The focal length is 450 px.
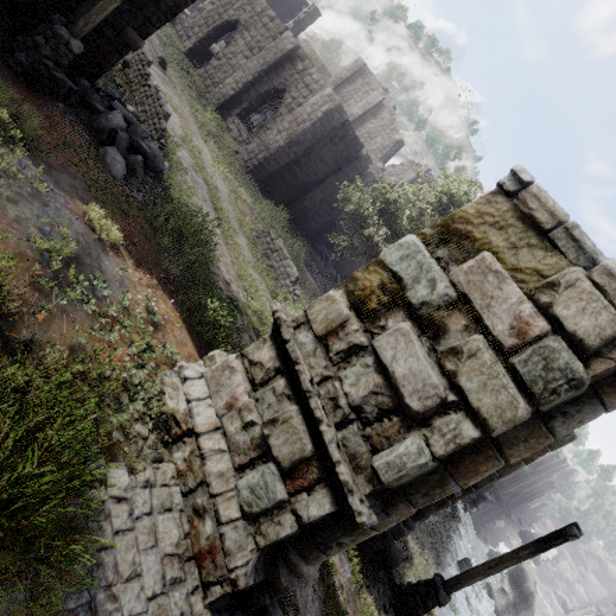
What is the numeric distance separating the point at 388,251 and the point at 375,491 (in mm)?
2984

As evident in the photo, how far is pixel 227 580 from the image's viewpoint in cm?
568

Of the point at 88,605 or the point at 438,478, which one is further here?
the point at 438,478

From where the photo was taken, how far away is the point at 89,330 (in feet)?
19.7

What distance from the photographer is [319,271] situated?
86.5ft

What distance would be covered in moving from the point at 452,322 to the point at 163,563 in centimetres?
444

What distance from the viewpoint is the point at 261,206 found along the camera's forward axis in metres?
19.6

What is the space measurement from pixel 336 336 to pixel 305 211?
22809 mm

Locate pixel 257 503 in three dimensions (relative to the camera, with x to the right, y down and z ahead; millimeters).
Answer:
(-649, 2460, 5941)

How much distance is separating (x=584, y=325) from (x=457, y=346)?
132 cm

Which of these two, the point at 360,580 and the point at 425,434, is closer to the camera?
the point at 425,434

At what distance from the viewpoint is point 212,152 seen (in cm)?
1789

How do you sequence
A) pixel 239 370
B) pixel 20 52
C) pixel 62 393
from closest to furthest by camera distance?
pixel 62 393 < pixel 239 370 < pixel 20 52

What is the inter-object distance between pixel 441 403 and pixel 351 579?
21.7ft

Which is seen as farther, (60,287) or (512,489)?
(512,489)

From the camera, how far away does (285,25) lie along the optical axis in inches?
933

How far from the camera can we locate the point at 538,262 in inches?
207

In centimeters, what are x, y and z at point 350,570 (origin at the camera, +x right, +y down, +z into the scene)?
(91, 556, 1014)

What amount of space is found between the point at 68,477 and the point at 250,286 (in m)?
8.63

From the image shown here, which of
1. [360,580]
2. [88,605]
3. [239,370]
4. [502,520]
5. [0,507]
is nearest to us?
[0,507]

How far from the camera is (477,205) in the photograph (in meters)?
5.77

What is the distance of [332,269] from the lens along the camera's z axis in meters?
32.4

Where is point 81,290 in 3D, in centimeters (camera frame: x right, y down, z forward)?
(-319, -27, 626)
